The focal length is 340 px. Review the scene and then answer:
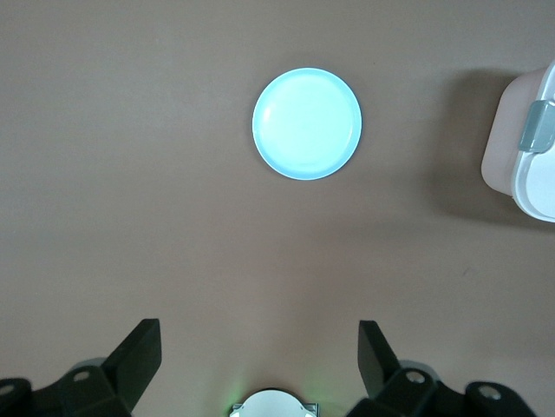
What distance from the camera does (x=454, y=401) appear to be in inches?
3.97

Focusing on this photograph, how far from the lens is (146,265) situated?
2.166ft

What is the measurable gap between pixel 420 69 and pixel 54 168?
2.226ft

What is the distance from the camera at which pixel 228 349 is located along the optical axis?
69.9cm

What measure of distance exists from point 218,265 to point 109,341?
0.30 m

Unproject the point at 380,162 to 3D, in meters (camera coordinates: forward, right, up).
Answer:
(0.601, 0.179, 0.090)

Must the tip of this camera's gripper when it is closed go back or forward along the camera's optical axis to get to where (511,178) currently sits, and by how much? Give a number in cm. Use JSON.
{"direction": "forward", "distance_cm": 29.9}

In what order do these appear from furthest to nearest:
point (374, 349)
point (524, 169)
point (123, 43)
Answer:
point (123, 43) > point (524, 169) > point (374, 349)

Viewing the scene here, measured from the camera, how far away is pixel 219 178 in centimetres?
61.6

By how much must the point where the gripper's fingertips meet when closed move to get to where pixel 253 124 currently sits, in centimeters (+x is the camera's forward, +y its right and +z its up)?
(41.1, -3.5, 21.2)

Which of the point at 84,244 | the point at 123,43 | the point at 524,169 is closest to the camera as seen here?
the point at 524,169

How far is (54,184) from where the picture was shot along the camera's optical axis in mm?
628

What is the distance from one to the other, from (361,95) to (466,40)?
19.1 cm

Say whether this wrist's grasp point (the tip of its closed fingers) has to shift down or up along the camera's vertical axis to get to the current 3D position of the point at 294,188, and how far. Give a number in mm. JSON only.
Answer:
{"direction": "up", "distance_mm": 106}

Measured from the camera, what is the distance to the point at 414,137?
589 mm

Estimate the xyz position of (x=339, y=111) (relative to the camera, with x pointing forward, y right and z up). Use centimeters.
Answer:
(57.7, 10.2, 17.3)

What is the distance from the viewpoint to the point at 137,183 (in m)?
0.62

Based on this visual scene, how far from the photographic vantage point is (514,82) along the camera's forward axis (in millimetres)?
534

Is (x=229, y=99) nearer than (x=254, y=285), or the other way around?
(x=229, y=99)

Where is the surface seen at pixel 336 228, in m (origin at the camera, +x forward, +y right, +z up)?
(0.631, 0.106, -0.030)

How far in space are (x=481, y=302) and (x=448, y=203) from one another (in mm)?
218

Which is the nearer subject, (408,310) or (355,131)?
(355,131)

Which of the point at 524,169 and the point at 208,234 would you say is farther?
the point at 208,234

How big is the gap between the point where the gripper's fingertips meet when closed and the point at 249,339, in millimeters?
567

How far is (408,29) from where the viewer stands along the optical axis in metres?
0.55

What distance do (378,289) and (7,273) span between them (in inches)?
29.30

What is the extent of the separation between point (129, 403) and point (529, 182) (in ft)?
1.70
